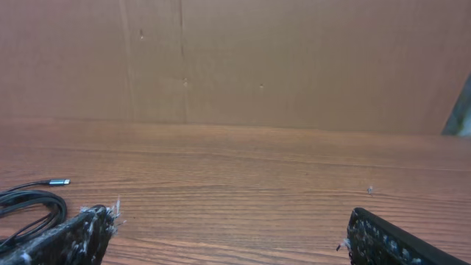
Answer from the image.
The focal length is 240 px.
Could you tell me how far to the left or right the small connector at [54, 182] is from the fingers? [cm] 30.6 cm left to line up with the small connector at [54, 182].
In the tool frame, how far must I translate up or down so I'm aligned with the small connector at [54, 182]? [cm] The up/down move of the end effector in its own frame that lines it up with the small connector at [54, 182] is 17.6 cm down.
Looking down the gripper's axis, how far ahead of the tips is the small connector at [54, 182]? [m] 0.256 m.
